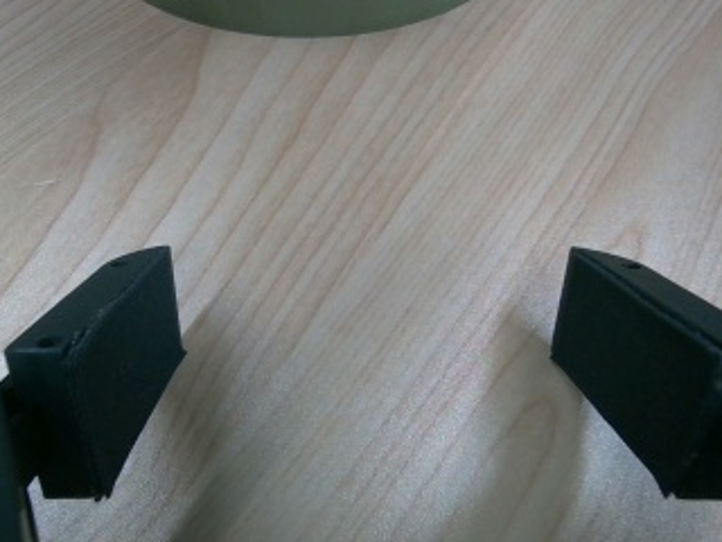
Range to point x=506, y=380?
100 millimeters
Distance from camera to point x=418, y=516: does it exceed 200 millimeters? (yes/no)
No
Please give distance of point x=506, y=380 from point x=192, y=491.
64 millimeters
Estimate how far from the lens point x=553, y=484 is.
92 millimeters
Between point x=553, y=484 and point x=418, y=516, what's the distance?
26 millimeters
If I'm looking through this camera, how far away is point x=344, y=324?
103 millimeters
